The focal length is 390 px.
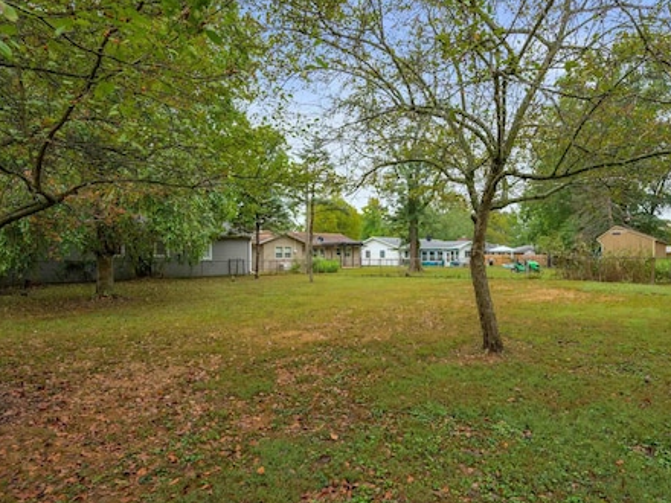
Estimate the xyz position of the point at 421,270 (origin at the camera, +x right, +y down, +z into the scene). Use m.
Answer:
(6.47, 1.42, 28.48)

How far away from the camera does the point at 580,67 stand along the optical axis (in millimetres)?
3848

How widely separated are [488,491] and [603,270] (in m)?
18.8

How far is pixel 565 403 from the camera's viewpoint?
4219 mm

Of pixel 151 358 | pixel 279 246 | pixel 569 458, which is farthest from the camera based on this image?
pixel 279 246

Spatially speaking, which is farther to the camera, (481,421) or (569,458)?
(481,421)

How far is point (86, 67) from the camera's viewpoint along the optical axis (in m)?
3.24

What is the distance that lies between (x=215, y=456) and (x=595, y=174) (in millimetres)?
6291

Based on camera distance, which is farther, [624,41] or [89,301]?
[89,301]

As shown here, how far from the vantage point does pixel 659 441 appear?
3368mm

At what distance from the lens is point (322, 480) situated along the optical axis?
3.05 meters

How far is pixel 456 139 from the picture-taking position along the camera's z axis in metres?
6.17

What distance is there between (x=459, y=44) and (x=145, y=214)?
9.39m

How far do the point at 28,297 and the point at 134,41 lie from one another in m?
14.7

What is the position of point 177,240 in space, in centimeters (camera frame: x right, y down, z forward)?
(-460, -34, 1184)

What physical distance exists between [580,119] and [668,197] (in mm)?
28440

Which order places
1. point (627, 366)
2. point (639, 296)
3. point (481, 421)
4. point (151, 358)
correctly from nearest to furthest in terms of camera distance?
point (481, 421) → point (627, 366) → point (151, 358) → point (639, 296)

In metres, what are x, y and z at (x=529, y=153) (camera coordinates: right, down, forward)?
(3.23, -1.62, 6.23)

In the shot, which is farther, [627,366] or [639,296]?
[639,296]

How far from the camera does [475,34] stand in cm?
376

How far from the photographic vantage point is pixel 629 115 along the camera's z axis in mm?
4447

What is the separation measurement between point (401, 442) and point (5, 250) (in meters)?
10.7

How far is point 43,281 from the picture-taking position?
17.6 metres
